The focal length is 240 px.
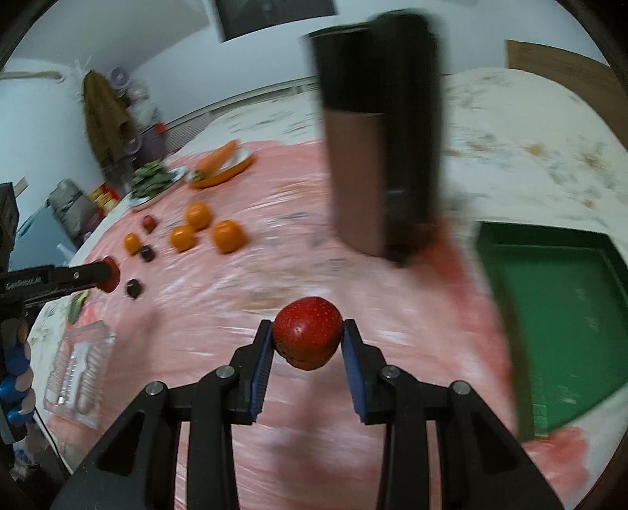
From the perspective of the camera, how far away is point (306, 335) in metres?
0.101

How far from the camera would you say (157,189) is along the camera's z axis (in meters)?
0.483

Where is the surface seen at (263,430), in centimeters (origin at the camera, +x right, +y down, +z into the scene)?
(-3.0, 11.3, 13.4)

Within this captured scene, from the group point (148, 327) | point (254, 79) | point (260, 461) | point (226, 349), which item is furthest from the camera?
point (254, 79)

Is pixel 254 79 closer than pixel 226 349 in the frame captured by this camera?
No

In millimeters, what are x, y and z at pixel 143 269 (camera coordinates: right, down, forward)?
(-255, 9, 317)

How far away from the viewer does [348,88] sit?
15.1cm

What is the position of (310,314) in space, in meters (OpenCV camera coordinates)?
(0.002, 0.022, 0.105)

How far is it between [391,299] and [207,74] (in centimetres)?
219.9

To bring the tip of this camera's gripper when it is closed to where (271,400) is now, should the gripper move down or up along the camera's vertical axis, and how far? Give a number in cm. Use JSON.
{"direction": "down", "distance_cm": 6.1}

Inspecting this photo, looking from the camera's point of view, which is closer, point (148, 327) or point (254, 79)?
point (148, 327)

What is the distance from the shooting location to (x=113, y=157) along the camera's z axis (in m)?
1.267

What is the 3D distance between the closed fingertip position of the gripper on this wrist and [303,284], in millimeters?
106

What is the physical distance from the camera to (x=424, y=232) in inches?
9.20

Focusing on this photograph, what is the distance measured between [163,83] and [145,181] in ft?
6.312

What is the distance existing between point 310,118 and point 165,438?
0.827 m

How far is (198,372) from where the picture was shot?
0.176 meters

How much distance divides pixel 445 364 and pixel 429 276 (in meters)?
0.094

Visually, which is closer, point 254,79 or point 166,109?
point 254,79

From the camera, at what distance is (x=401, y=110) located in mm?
109

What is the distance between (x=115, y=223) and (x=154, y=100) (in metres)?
1.997

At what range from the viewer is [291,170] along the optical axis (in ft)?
1.357

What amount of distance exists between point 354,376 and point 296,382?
93 millimetres

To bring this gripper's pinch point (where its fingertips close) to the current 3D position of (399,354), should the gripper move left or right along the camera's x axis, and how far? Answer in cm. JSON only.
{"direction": "right", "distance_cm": 6.7}

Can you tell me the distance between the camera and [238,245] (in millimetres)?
291

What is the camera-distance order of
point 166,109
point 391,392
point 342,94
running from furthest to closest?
point 166,109 > point 342,94 > point 391,392

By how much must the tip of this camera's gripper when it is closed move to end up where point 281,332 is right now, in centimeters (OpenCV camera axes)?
(-1.2, -0.6, -2.5)
